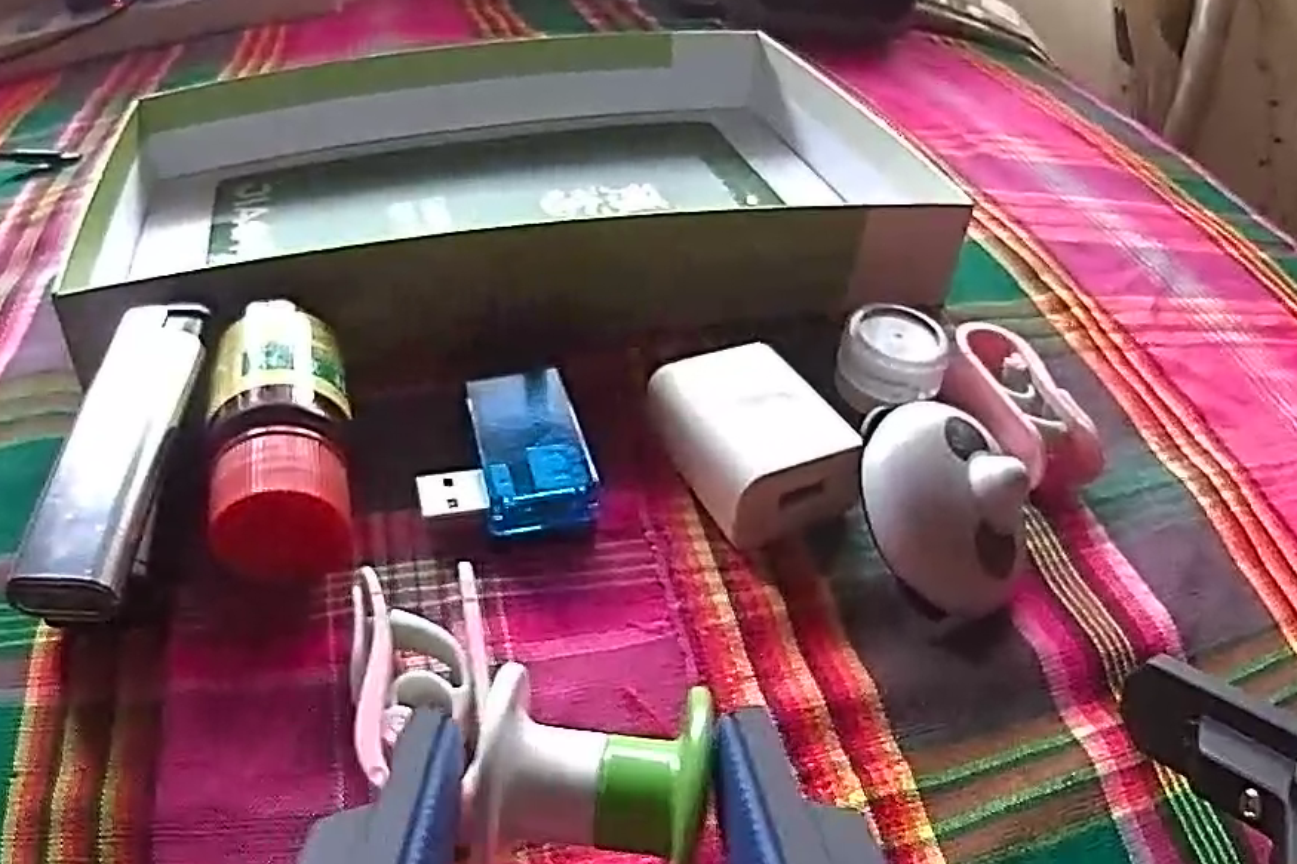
After a horizontal mirror of the image, is the red-capped bottle at pixel x=280, y=442 found to the left or right of the white charger? right
If the arms must not cross, with one working from the image's left and the other from its right, which object goes to the left arm, the silver lighter or the white charger? the silver lighter
Would swinging the camera right bring the silver lighter closer to the middle of the image? no
